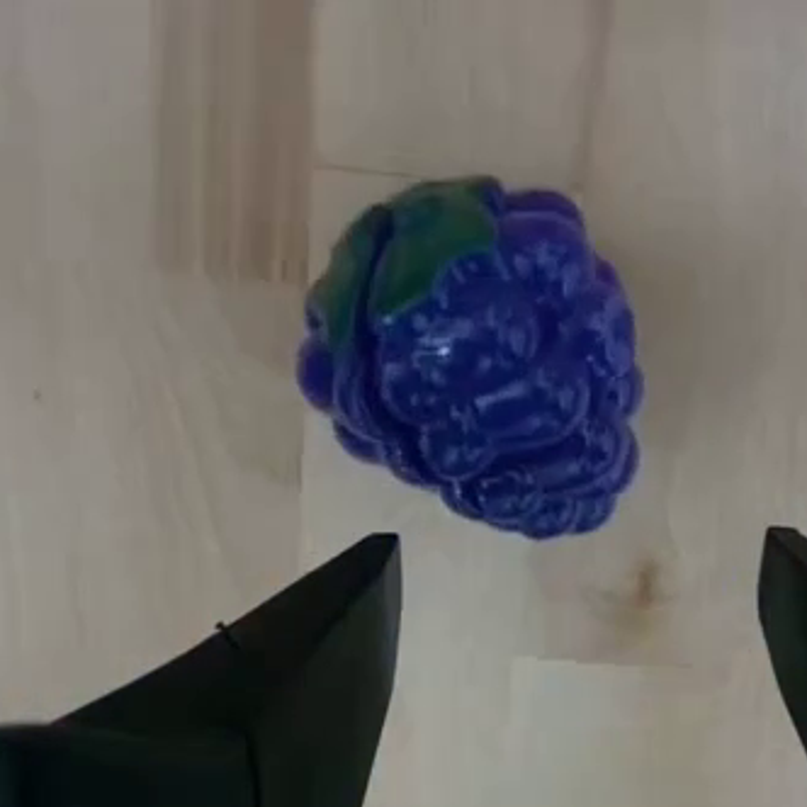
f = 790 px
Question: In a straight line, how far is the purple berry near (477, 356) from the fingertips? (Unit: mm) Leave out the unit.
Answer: 32

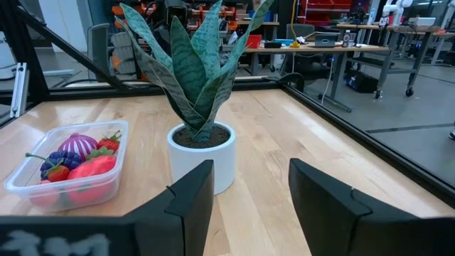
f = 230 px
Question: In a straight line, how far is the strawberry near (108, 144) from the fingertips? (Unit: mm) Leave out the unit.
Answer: 323

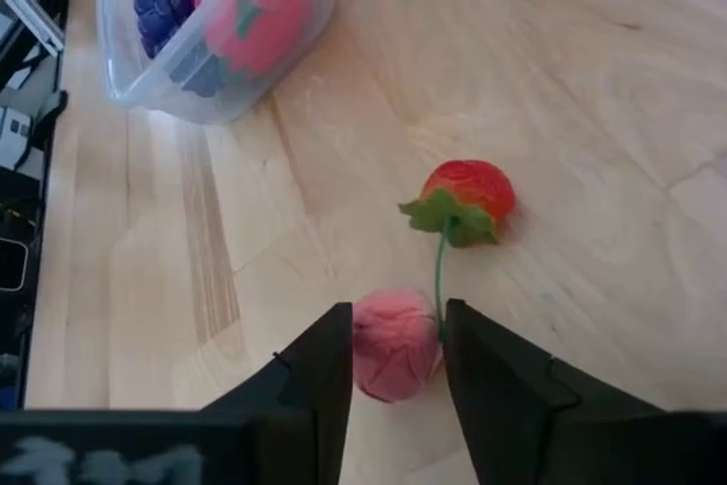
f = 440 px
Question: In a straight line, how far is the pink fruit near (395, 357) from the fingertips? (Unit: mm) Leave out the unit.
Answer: 10

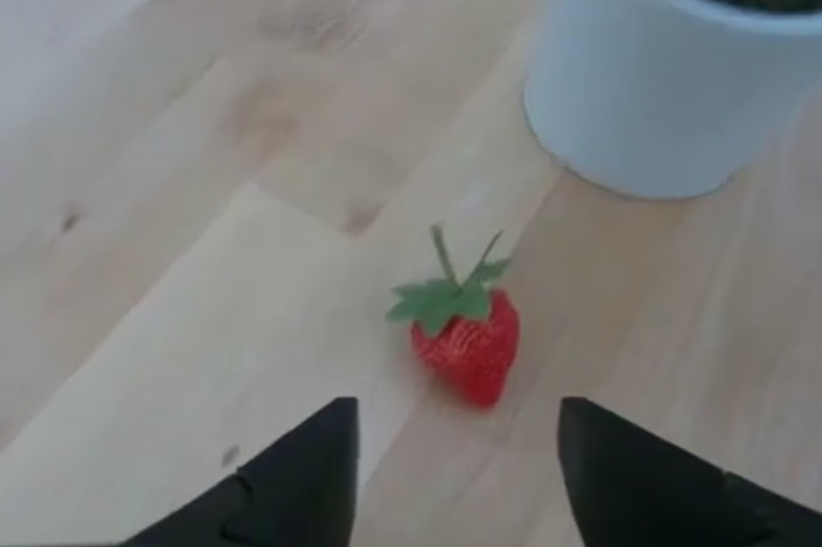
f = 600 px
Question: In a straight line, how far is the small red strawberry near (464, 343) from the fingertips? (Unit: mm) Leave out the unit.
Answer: 56

